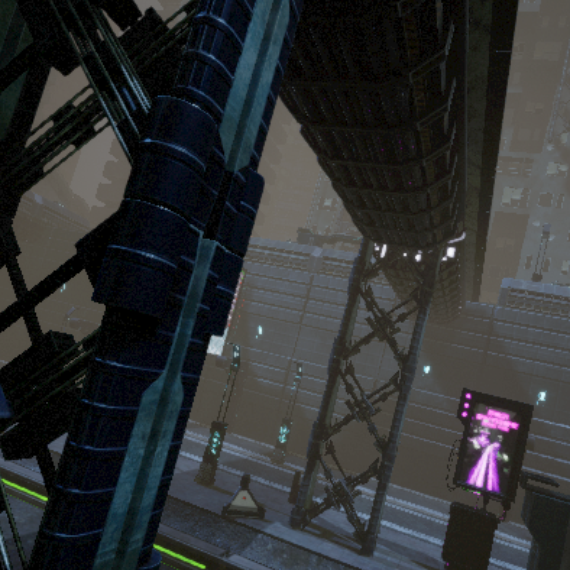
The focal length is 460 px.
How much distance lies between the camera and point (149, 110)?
3027 millimetres

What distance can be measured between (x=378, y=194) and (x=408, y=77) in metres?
4.49

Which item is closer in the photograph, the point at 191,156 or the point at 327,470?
the point at 191,156

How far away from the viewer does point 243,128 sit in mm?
3530

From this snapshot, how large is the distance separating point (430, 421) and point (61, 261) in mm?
32317

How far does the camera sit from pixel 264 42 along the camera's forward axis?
3.66m

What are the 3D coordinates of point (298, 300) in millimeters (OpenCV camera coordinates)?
(1044, 1144, 31897)

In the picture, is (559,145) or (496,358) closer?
(496,358)

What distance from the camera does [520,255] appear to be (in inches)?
1672

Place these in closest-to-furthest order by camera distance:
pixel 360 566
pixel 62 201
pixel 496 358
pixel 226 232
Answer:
1. pixel 226 232
2. pixel 360 566
3. pixel 496 358
4. pixel 62 201

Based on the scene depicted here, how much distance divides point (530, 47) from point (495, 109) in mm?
44055

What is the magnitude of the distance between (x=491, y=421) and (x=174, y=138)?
49.0ft

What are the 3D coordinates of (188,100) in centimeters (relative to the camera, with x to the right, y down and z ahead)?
(-58, -113, 306)

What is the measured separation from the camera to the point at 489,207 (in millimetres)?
15276

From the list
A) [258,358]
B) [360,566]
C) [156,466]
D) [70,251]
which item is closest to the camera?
[156,466]

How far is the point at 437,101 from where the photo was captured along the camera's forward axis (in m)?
8.65

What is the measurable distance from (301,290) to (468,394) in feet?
59.2

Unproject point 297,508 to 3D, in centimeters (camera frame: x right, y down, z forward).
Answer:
(44, 768, 1522)

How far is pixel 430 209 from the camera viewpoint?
40.3 ft

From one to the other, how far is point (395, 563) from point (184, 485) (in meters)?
8.23

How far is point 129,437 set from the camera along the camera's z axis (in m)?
2.88

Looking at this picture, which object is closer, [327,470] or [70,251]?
[327,470]

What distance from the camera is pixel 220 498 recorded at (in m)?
16.7
